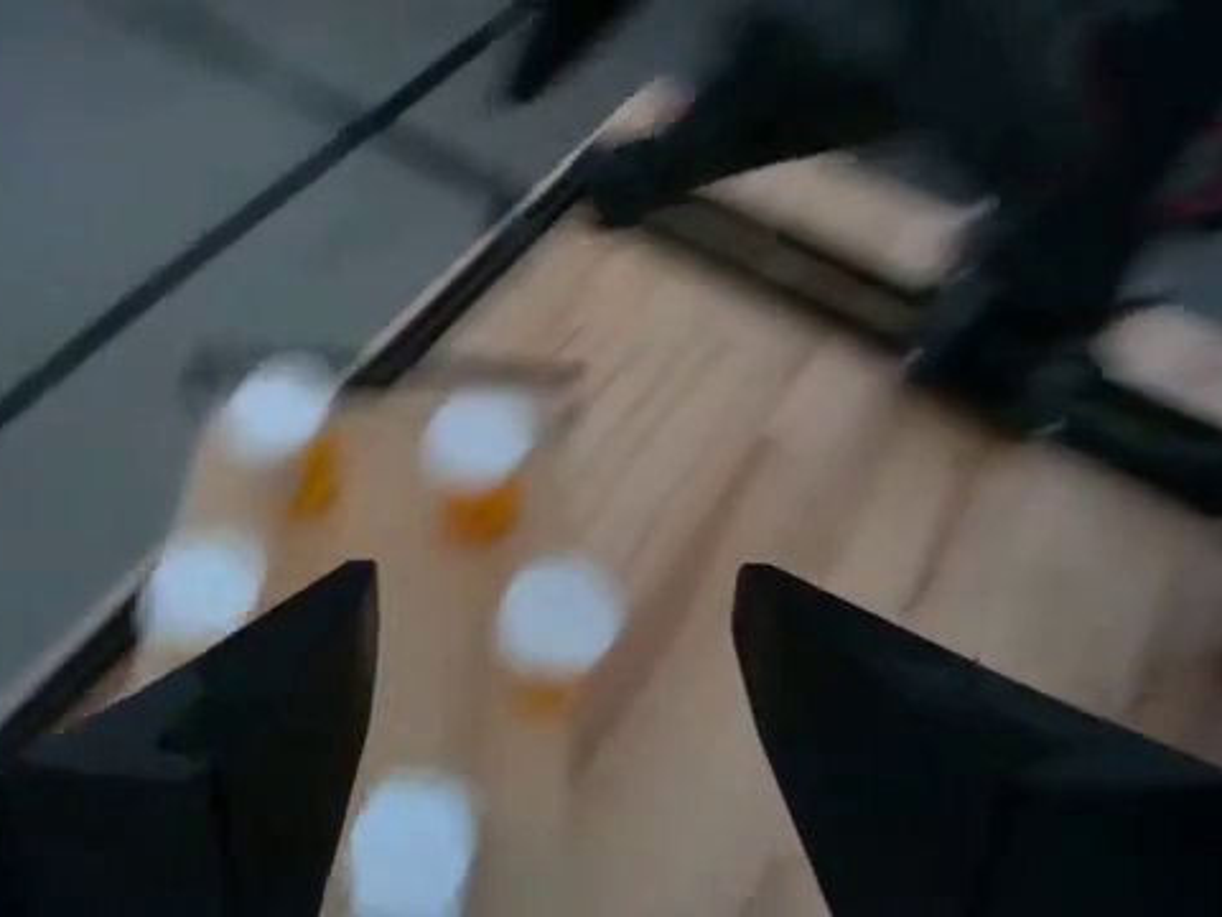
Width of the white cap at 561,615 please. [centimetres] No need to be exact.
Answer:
about 5 centimetres
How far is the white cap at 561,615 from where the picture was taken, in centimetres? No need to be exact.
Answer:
about 31 centimetres
